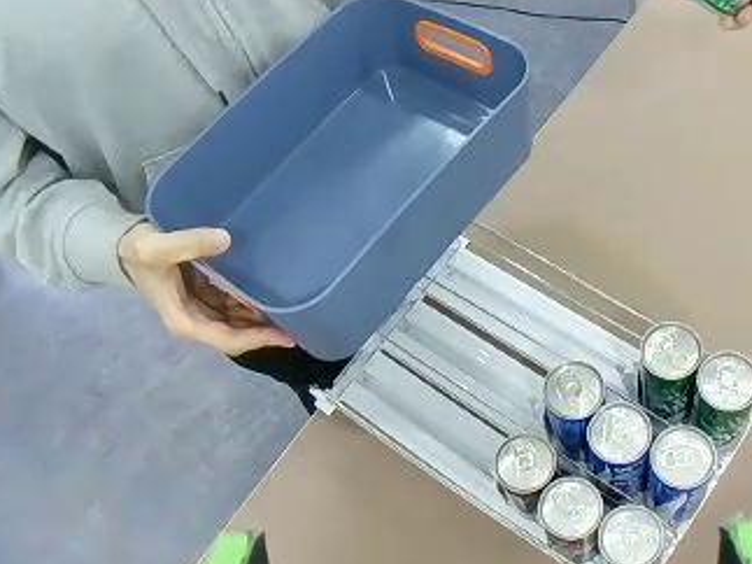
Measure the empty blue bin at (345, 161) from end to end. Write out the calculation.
True size ≈ 29.1 cm
Opposite edges: (233, 292), (462, 19)
Size in pixels = √((462 − 233)² + (292 − 19)²) = 356 px
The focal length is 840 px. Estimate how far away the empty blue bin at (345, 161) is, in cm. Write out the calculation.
Distance = focal length × true size / size in pixels = 840 × 29.1 / 356 = 68.7 cm
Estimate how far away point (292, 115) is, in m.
0.697
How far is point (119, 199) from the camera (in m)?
0.715
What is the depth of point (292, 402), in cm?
184.6
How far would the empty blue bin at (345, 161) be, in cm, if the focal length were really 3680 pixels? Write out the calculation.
Distance = focal length × true size / size in pixels = 3680 × 29.1 / 356 = 300.8 cm
